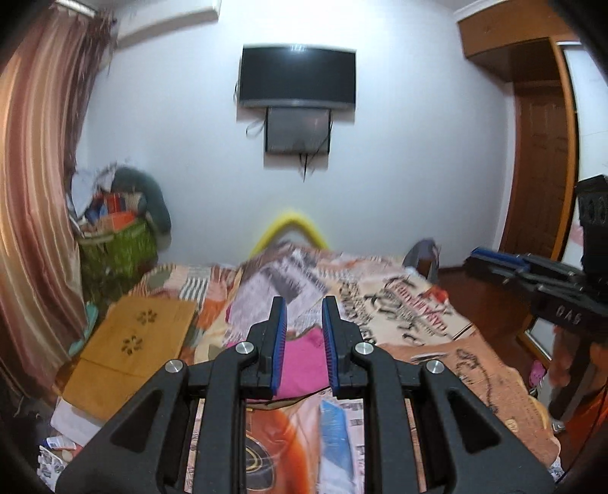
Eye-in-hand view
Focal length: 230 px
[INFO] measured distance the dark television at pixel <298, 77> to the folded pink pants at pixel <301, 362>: 1.47 m
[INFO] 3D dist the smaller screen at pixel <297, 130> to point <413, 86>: 0.97 m
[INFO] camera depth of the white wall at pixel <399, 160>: 1.50 m
